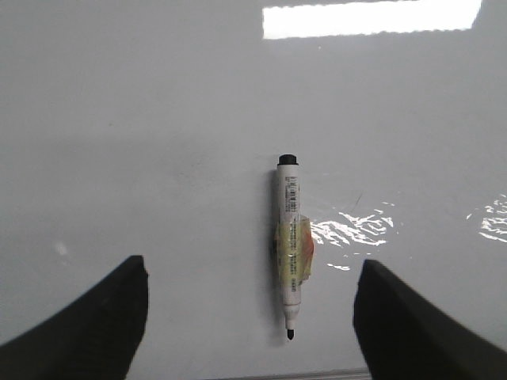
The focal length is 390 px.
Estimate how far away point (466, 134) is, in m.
0.313
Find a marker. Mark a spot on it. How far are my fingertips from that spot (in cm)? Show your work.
Where the fingertips would meet: at (252, 285), depth ≈ 11.6 cm
Marker: at (289, 217), depth ≈ 27.0 cm
Ahead = object depth − fingertip depth = 27.0 − 11.6 = 15.4 cm
Right of the fingertips ≈ 2.5 cm
Down from the fingertips ≈ -0.3 cm
Distance = √(ahead² + right² + down²) = √(15.4² + 2.5² + (-0.3)²) = 15.6 cm
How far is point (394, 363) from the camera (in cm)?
8.9
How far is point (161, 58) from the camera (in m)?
0.300
